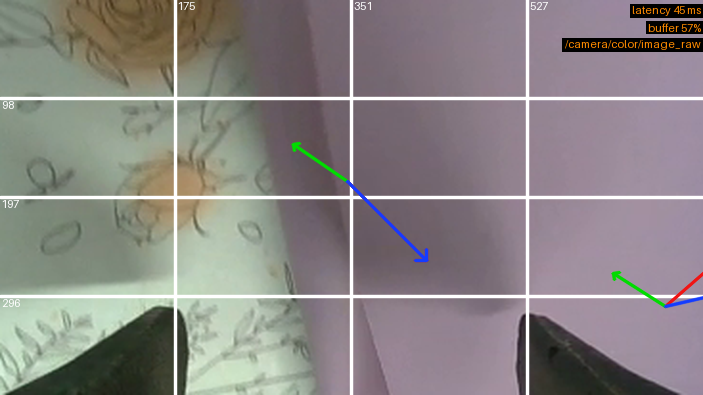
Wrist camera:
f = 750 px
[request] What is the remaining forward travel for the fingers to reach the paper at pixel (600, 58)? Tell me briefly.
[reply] That'd be 6.5 centimetres.
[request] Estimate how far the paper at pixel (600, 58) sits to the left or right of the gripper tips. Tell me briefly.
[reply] It's 5.9 centimetres to the right.
